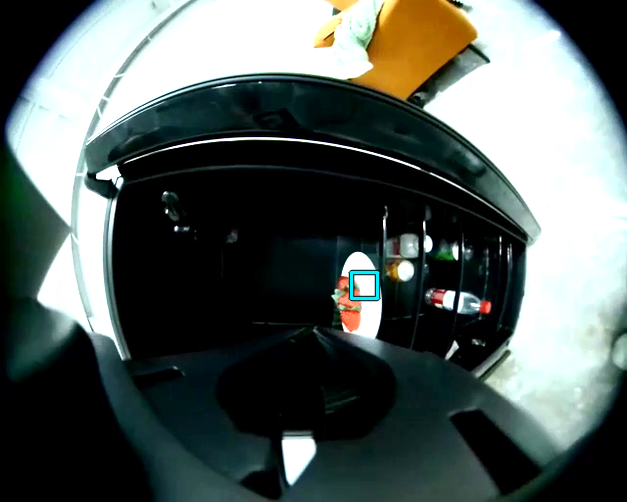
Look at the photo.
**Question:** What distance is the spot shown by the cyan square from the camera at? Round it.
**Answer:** 21 cm

